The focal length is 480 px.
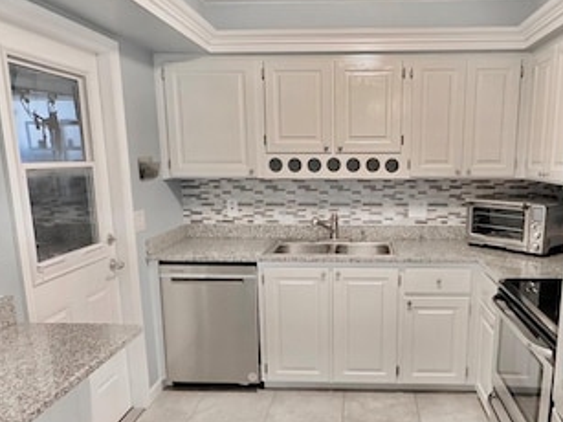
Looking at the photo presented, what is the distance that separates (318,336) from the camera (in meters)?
3.04

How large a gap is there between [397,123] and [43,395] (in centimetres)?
250

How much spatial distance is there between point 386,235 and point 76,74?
217 centimetres

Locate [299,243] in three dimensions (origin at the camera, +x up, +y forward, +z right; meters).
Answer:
(-0.25, 3.52, 0.17)

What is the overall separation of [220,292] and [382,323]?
1.06 metres

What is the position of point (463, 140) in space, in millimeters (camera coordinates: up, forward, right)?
(454, 3043, 1216)

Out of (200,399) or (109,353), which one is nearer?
(109,353)

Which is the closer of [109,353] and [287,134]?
[109,353]

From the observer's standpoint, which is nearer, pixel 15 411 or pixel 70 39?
pixel 15 411

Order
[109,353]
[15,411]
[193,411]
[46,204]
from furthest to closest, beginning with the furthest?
[193,411], [46,204], [109,353], [15,411]

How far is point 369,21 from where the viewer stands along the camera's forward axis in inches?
125

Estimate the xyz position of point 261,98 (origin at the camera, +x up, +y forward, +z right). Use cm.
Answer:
(72, 324, -10)

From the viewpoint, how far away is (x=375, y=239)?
3.48m

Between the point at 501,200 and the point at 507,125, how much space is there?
49 centimetres

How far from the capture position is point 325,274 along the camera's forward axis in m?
3.00

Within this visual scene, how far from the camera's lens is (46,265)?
2269 millimetres

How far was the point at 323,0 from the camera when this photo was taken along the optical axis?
10.5 feet

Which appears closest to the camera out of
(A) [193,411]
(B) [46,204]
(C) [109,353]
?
(C) [109,353]

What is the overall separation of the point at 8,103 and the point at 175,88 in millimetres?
1428

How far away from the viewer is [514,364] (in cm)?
203

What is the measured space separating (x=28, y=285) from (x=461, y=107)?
8.47 ft

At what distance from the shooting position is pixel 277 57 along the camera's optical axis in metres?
3.20

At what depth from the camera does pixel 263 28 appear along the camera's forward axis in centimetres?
325
